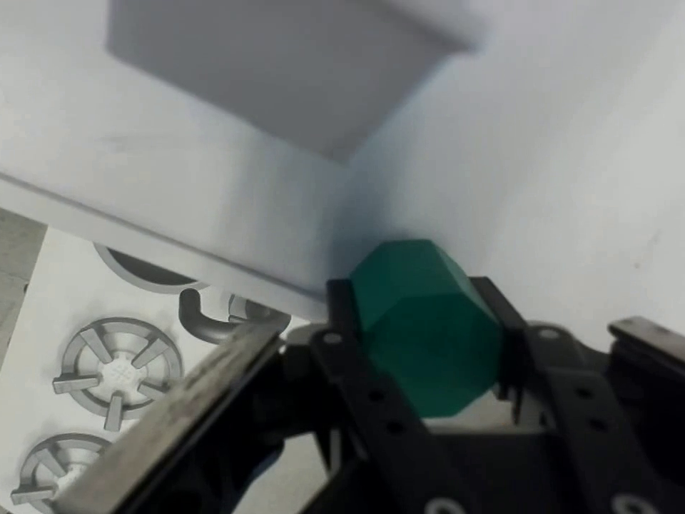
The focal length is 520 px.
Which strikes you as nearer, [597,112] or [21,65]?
[21,65]

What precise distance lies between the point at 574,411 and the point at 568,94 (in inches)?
4.28

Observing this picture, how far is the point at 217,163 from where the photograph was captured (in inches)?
6.17

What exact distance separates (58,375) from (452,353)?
22.39 inches

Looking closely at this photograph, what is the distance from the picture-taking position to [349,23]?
149 millimetres

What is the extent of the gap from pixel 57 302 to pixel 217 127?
0.487 m

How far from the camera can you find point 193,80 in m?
0.147

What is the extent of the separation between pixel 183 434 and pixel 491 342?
0.274 ft

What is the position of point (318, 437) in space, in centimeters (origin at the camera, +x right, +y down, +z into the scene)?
(-0.6, 4.2, 12.1)

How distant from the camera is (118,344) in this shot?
572 millimetres

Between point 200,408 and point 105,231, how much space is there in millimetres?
82

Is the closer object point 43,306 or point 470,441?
point 470,441

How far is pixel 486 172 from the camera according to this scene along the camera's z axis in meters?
0.171

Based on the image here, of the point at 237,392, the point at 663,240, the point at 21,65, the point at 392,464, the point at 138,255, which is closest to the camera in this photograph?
the point at 392,464

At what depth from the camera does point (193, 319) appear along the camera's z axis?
1.419 ft

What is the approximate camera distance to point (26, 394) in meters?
0.579

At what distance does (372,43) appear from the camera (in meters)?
0.152

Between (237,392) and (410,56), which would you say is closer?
(237,392)

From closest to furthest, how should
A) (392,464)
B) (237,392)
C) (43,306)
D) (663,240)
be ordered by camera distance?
1. (392,464)
2. (237,392)
3. (663,240)
4. (43,306)

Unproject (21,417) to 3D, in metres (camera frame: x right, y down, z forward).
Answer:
(-0.369, 0.184, 0.588)

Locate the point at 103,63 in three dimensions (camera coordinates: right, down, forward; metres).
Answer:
(-0.066, -0.053, 0.142)

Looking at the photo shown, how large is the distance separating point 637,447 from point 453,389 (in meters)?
0.059

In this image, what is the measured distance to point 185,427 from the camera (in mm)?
93
